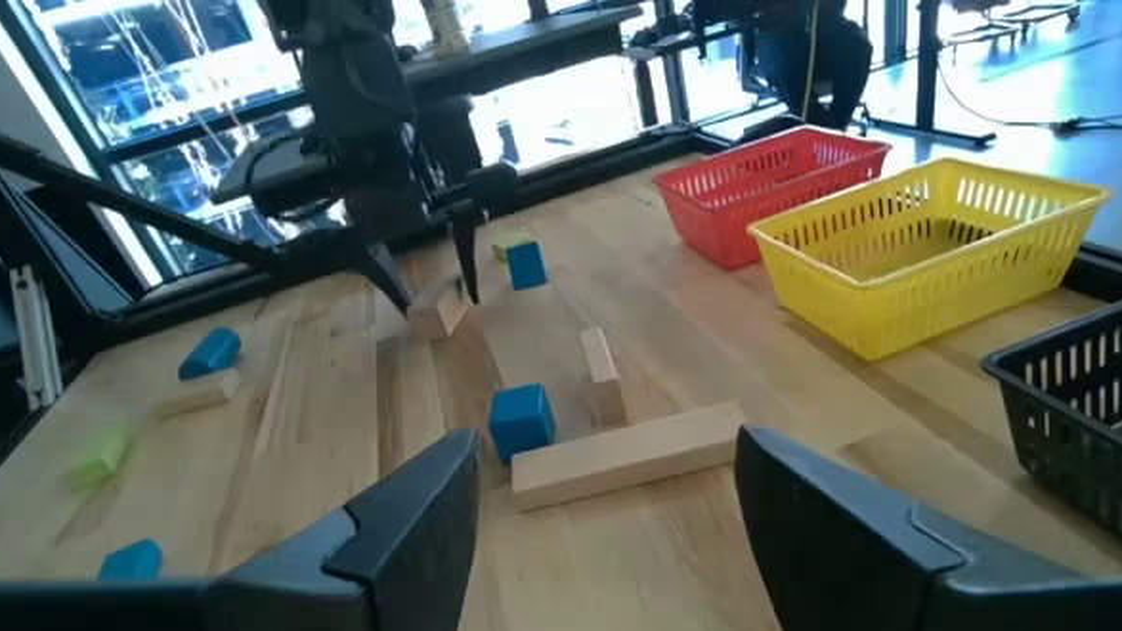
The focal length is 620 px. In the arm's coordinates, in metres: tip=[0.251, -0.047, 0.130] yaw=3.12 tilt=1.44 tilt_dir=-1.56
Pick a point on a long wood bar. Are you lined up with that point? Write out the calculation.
Long wood bar: pixel (625, 456)
Spot straight below the gripper: below the image
Offset right in the image ≈ -0.005 m
Offset up in the image ≈ 0.158 m
Image right, in the arm's axes = (cos(yaw), sin(yaw)) = (cos(3.12), sin(3.12)) = (-1.000, 0.022)
Image up, in the arm's axes = (-sin(yaw), cos(yaw)) = (-0.022, -1.000)
Move = offset right × image right + offset up × image up = -0.005 × (-1.000, 0.022) + 0.158 × (-0.022, -1.000) = (0.002, -0.158) m
Goal = tip + move = (0.251, -0.047) + (0.002, -0.158) = (0.253, -0.205) m
Distance to move = √(0.002² + (-0.158)²) = 0.158 m
Lined up (within 0.02 m)? 0.158 ≥ 0.02, so no
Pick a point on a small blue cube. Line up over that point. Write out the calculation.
Small blue cube: pixel (524, 415)
Spot straight below the gripper: below the image
Offset right in the image ≈ -0.054 m
Offset up in the image ≈ 0.185 m
Image right, in the arm's axes = (cos(yaw), sin(yaw)) = (cos(3.12), sin(3.12)) = (-1.000, 0.022)
Image up, in the arm's axes = (-sin(yaw), cos(yaw)) = (-0.022, -1.000)
Move = offset right × image right + offset up × image up = -0.054 × (-1.000, 0.022) + 0.185 × (-0.022, -1.000) = (0.050, -0.186) m
Goal = tip + move = (0.251, -0.047) + (0.050, -0.186) = (0.301, -0.233) m
Distance to move = √(0.050² + (-0.186)²) = 0.193 m
Lined up already (within 0.02 m)? 0.193 ≥ 0.02, so no
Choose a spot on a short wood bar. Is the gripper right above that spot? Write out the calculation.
Short wood bar: pixel (597, 375)
Spot straight below the gripper: below the image
Offset right in the image ≈ -0.014 m
Offset up in the image ≈ 0.210 m
Image right, in the arm's axes = (cos(yaw), sin(yaw)) = (cos(3.12), sin(3.12)) = (-1.000, 0.022)
Image up, in the arm's axes = (-sin(yaw), cos(yaw)) = (-0.022, -1.000)
Move = offset right × image right + offset up × image up = -0.014 × (-1.000, 0.022) + 0.210 × (-0.022, -1.000) = (0.009, -0.210) m
Goal = tip + move = (0.251, -0.047) + (0.009, -0.210) = (0.260, -0.257) m
Distance to move = √(0.009² + (-0.210)²) = 0.210 m
Lined up (within 0.02 m)? 0.210 ≥ 0.02, so no
